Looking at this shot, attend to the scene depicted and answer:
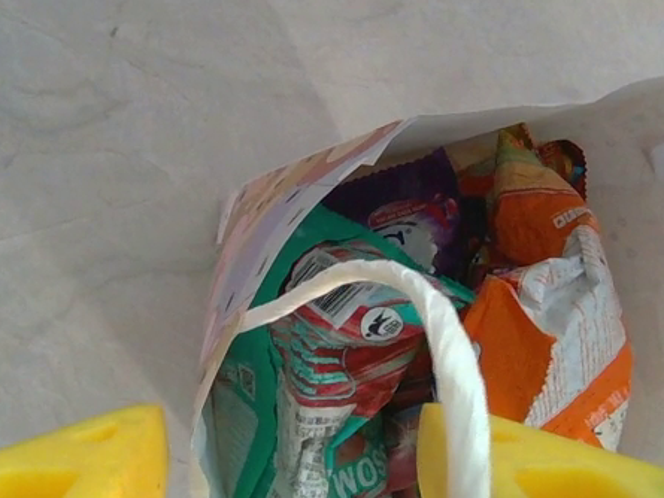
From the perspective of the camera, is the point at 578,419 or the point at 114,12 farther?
the point at 114,12

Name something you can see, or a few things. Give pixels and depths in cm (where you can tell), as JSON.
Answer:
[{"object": "rope handle", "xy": [454, 363]}, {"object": "purple candy bag", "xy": [409, 205], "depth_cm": 23.4}]

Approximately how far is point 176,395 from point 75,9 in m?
0.27

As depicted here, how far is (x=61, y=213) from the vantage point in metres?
0.36

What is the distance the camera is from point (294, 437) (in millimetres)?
174

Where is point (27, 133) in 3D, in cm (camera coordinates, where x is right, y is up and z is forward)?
(-19.5, 7.4, 35.7)

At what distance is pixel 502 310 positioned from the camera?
173 mm

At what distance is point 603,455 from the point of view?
75 millimetres

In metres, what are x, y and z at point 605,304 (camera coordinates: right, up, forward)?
(0.085, -0.017, 0.190)

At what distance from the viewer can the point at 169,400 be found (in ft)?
1.23

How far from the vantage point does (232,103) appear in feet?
1.34

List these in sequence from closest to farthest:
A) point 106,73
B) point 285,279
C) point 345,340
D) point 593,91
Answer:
1. point 345,340
2. point 285,279
3. point 106,73
4. point 593,91

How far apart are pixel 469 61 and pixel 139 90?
26.7 centimetres

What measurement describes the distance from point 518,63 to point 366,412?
0.41 meters

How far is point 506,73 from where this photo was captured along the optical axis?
49.5 centimetres

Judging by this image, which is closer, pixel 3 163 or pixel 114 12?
pixel 3 163

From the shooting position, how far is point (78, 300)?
14.16 inches

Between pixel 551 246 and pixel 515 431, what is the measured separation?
0.13 metres
